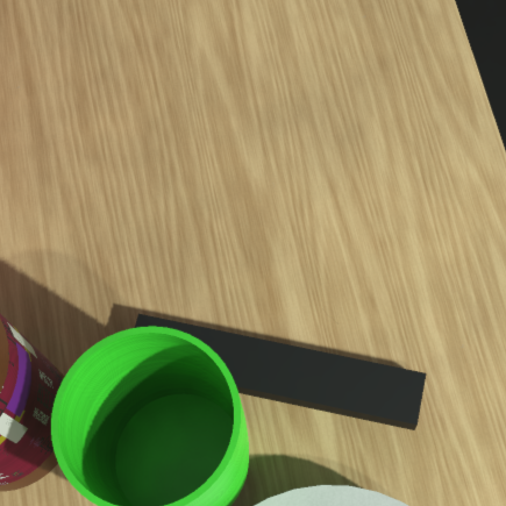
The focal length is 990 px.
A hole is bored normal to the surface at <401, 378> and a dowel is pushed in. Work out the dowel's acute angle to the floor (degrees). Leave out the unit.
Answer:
90
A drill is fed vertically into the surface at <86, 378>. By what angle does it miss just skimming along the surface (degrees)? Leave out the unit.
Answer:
1
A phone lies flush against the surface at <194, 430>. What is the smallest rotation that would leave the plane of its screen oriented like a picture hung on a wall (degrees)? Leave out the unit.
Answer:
90
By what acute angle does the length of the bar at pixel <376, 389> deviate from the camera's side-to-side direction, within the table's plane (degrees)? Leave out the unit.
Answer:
13
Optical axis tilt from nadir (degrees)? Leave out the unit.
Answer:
21
